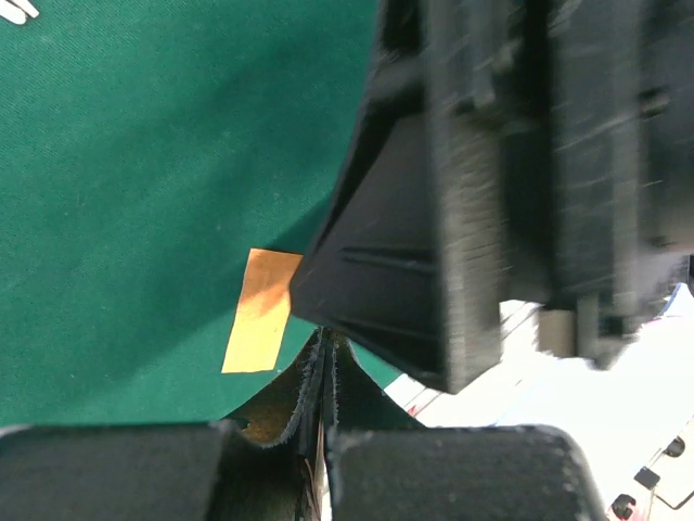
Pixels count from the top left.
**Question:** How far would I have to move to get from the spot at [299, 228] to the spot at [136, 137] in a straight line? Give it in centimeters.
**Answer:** approx 7.0 cm

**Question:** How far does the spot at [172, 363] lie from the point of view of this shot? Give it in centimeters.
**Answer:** Close to 16.8 cm.

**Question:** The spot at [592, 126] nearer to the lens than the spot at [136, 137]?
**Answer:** yes

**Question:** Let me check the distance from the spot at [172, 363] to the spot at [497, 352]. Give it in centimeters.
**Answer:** I get 13.2 cm.

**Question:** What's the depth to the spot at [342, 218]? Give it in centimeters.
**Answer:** That's 11.9 cm.

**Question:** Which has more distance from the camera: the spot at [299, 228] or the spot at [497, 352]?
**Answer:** The spot at [299, 228] sits farther back.

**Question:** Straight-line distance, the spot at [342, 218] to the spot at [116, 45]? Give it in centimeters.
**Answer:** Around 8.4 cm.

